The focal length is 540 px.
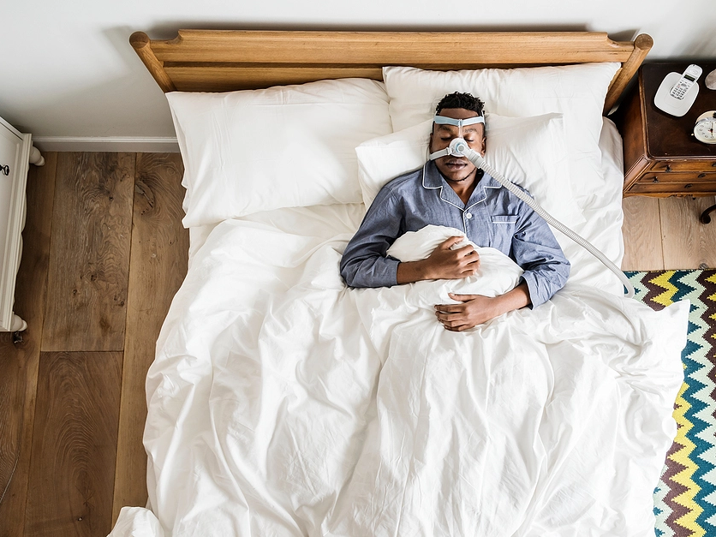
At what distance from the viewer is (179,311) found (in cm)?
153

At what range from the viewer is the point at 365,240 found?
1543 mm

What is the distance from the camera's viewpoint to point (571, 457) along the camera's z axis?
4.09 feet

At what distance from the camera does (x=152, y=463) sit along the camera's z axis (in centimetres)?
140

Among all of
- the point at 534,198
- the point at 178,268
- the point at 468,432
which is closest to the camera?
the point at 468,432

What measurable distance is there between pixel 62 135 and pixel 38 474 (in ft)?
3.97

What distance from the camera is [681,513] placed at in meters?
1.72

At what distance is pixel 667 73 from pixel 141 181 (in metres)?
1.87

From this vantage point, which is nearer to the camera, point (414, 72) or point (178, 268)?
point (414, 72)

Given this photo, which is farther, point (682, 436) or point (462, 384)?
point (682, 436)

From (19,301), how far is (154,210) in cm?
58

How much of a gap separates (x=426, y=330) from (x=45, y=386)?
1.39 meters

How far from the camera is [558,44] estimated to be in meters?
1.59

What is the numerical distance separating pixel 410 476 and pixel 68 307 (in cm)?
143

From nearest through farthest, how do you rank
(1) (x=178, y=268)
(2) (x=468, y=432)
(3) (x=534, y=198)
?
(2) (x=468, y=432) < (3) (x=534, y=198) < (1) (x=178, y=268)

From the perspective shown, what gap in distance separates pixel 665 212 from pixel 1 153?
2.39 metres

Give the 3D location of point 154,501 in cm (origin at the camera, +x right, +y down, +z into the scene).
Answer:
(-52, 59, 137)

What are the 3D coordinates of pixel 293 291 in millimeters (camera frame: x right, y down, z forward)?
(-180, 64, 1491)

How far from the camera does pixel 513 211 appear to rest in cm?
156

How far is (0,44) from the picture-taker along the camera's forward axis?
5.13 feet

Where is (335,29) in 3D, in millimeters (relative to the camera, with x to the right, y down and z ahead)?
(-67, -712, 1599)

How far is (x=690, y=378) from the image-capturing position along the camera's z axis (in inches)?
72.2

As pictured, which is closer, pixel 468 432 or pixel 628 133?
pixel 468 432
